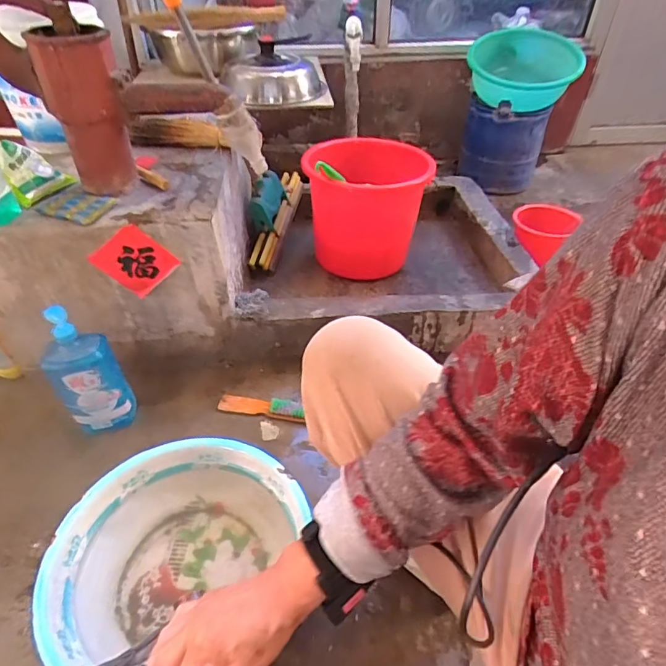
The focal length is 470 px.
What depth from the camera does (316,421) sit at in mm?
503

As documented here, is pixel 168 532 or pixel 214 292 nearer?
pixel 168 532

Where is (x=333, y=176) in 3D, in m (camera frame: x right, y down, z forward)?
(0.002, -0.374, 1.117)

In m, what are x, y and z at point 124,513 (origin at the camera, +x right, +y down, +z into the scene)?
(-0.334, 0.289, 0.750)

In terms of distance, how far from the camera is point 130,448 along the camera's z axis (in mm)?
912

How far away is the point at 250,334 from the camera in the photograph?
1051 mm

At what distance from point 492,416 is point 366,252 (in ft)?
3.21

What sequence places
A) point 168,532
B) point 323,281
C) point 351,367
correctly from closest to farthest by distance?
point 351,367 < point 168,532 < point 323,281

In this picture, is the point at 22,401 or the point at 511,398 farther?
the point at 22,401

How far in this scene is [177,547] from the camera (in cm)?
74.6

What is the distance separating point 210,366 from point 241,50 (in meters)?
1.19

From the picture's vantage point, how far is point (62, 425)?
929mm

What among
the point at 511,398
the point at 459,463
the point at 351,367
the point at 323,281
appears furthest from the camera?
the point at 323,281

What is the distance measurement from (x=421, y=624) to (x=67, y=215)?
90.6 centimetres

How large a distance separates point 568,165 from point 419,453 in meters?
2.07

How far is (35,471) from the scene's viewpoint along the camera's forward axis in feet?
2.85

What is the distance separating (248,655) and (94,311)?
2.629 ft

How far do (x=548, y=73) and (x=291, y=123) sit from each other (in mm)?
1027

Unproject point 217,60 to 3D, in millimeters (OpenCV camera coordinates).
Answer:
(-377, -886, 1526)

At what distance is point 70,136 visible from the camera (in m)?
0.87

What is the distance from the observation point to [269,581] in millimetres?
410

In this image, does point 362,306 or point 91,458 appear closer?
point 91,458

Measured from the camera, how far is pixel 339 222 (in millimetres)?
1213
